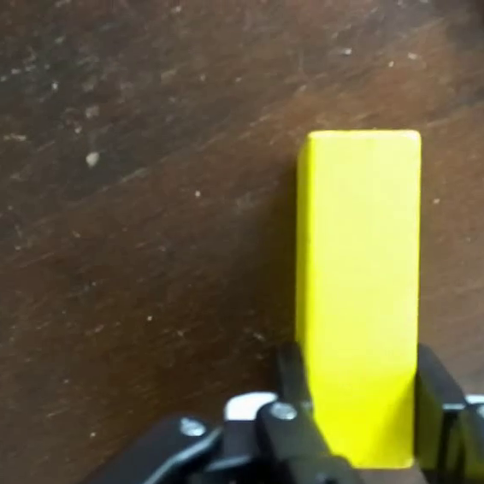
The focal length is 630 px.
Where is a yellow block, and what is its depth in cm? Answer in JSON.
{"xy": [363, 266], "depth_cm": 15.1}
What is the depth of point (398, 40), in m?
0.179
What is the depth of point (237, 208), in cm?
17.5
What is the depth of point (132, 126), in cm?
17.0
